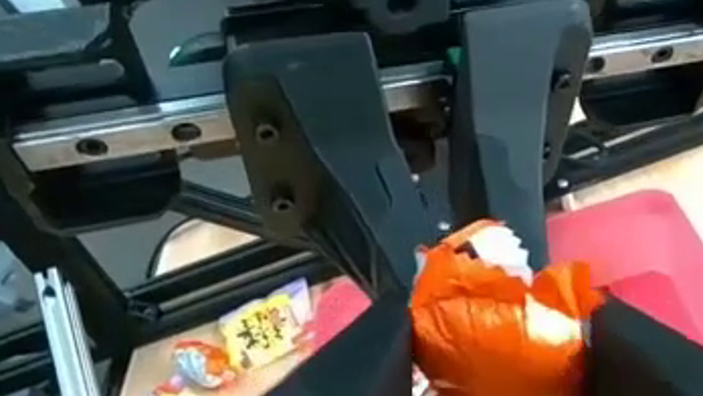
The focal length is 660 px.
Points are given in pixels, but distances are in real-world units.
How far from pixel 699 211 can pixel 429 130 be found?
403 millimetres

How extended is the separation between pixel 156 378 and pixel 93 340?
74mm

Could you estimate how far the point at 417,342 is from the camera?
0.092 m

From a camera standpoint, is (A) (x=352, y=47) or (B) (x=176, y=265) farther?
(B) (x=176, y=265)

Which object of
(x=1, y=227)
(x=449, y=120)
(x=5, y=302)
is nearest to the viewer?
(x=449, y=120)

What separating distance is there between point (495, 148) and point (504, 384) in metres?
0.055

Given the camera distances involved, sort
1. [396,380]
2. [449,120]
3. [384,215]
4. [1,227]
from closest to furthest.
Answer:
1. [396,380]
2. [384,215]
3. [449,120]
4. [1,227]

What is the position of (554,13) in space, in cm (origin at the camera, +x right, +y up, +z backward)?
(4.4, 4.0, -13.7)

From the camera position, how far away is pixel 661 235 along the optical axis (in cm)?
42.3

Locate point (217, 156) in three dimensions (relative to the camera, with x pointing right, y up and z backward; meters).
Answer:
(-0.032, 0.010, -0.165)

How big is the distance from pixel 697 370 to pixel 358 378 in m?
0.038

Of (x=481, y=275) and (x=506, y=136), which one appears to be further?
(x=506, y=136)

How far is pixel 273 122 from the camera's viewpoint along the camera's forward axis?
0.139 meters

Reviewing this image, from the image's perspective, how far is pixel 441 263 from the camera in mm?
98

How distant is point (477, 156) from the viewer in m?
0.129

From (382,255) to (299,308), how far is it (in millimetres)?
458

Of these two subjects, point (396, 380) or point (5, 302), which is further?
point (5, 302)

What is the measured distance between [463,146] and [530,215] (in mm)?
22

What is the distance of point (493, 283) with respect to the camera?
3.64 inches

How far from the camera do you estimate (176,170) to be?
17.7 centimetres

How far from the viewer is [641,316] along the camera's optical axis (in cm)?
8.7

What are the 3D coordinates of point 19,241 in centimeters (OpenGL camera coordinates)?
(-26.0, -3.4, -55.6)

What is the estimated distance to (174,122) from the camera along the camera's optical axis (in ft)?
0.499
